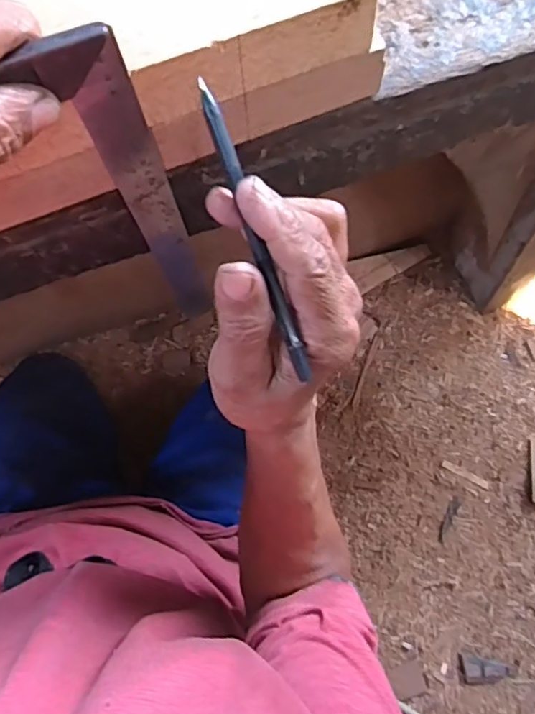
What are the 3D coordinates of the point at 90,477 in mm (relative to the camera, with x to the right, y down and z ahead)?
(-202, 138, 652)

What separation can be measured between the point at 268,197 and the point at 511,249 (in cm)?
53.1

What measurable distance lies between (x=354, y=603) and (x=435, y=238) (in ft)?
2.017

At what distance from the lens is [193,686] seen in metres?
0.311

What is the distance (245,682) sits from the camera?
1.055 ft

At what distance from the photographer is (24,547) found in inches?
20.11

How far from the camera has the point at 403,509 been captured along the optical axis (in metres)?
0.820

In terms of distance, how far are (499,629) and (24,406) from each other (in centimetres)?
67.7

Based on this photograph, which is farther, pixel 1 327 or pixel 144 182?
pixel 1 327

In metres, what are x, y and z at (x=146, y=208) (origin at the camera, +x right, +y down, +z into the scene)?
(-0.072, -0.088, 0.340)

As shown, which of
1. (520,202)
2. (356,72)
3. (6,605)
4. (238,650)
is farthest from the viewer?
(520,202)

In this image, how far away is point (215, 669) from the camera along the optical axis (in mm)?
332

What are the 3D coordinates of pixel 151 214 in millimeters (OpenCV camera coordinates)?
(-70, -86, 347)

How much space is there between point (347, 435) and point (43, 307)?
1.524 ft

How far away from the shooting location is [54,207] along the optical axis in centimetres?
31.1

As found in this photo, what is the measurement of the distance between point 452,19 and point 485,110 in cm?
6.4

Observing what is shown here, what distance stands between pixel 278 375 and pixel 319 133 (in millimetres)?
157

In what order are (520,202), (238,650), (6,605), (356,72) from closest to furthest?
1. (356,72)
2. (238,650)
3. (6,605)
4. (520,202)

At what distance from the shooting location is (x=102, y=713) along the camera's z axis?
26.9 centimetres

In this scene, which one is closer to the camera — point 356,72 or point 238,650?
point 356,72

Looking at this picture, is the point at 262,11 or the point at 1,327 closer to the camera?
the point at 262,11

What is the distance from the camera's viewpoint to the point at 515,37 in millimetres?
332

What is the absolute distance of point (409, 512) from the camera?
818 mm
